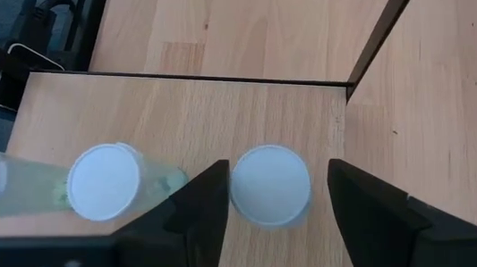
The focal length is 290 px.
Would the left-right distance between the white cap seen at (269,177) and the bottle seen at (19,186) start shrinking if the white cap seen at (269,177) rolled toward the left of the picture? Yes.
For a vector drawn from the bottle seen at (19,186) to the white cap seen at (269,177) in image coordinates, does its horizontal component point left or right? Right.
